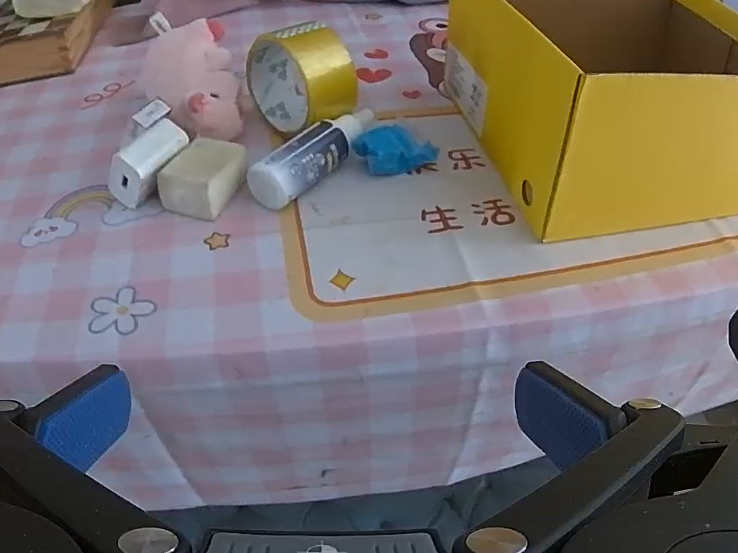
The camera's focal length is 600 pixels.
Considering only horizontal position, should the pink plush pig be moved right or left to be centred in the frame? right
To land on the beige block seen at (204, 178), should the pink plush pig move up or down on screen? down
To place the white charger at the open yellow cardboard box seen at (665, 146), which direction across the image would it travel, left or right? right
which way does the white bottle need to move to get to the open yellow cardboard box seen at (665, 146)? left or right? right
Right or left? Which way must the beige block seen at (204, 178) be moved for it to appear horizontally centred in the photo? right
The gripper's maximum opening is 60 mm. Is the white bottle narrow enough to go between the fingers? Answer yes or no. yes
